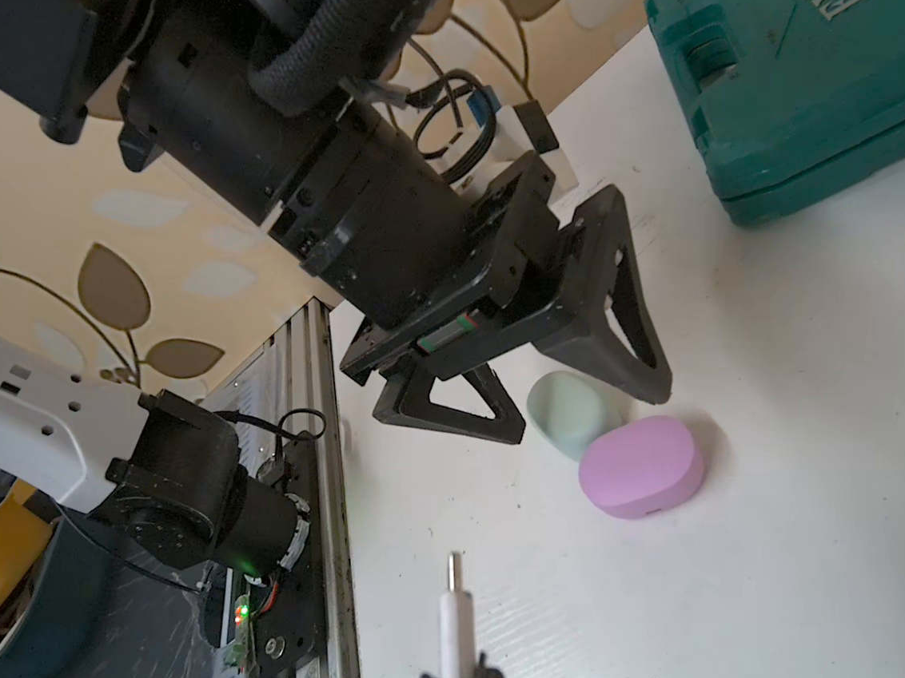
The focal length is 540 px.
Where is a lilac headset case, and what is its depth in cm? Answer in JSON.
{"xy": [642, 466], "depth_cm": 26.6}
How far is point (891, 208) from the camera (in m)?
0.267
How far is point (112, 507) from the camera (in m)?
0.323
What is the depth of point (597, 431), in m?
0.300
